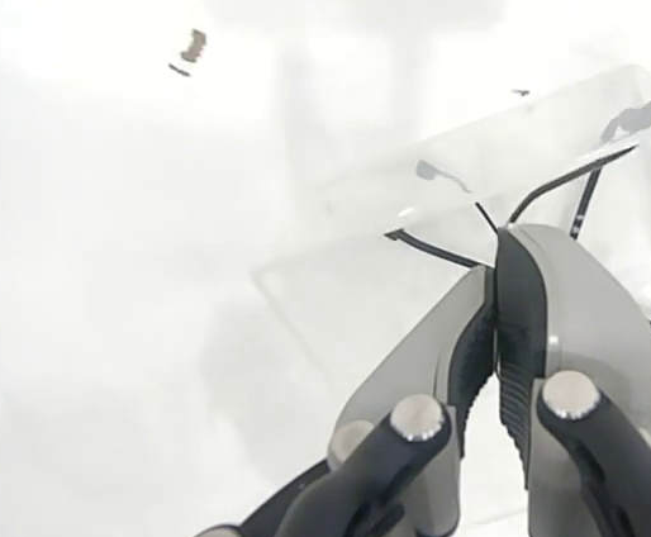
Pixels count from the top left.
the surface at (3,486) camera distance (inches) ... 9.8
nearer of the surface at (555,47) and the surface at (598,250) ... surface at (555,47)
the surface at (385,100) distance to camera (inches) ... 5.5
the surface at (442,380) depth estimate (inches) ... 3.7
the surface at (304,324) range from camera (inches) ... 7.2
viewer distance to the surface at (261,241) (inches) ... 6.7
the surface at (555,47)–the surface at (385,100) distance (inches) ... 1.7
